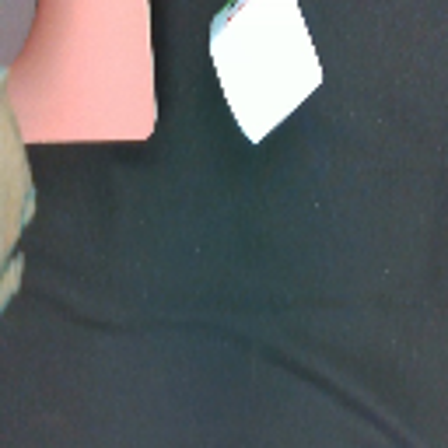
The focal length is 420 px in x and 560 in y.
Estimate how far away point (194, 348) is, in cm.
34.6
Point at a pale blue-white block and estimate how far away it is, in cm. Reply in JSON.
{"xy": [267, 64], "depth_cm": 22.9}
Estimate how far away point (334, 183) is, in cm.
30.6
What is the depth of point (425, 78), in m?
0.286
